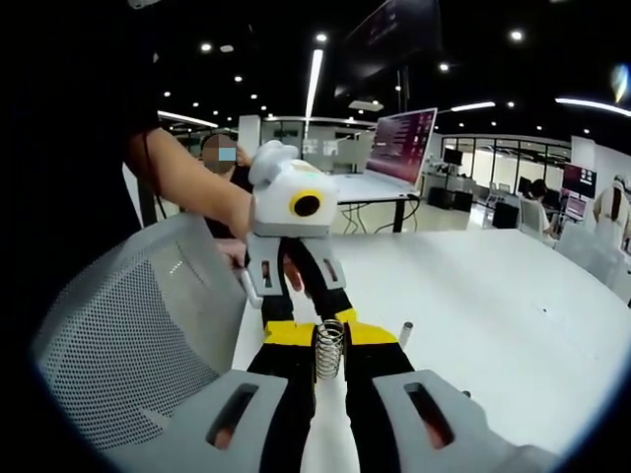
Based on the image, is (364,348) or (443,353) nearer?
(364,348)

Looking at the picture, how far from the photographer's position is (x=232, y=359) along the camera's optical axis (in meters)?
0.228

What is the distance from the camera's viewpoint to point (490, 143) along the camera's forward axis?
399.8cm

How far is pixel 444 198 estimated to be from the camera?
4.319 metres

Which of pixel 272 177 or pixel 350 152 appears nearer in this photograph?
pixel 272 177

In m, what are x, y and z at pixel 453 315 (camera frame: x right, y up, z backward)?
(0.221, -0.142, -0.286)

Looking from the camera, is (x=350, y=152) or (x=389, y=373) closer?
(x=389, y=373)

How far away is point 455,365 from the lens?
193 mm

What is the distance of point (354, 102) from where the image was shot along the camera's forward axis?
4.379 meters

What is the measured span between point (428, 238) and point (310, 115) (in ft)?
18.473

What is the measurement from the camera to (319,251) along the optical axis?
19.6 cm

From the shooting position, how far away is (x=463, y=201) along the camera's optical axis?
4246 mm

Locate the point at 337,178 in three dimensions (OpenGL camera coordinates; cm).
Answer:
(4.9, 18.1, -69.2)

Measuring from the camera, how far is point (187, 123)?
453.0 centimetres

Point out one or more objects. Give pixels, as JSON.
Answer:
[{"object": "mesh chair", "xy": [127, 326]}]

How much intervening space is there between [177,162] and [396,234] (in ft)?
2.048

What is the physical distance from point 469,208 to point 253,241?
5.531 meters

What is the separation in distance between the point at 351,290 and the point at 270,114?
20.062 feet
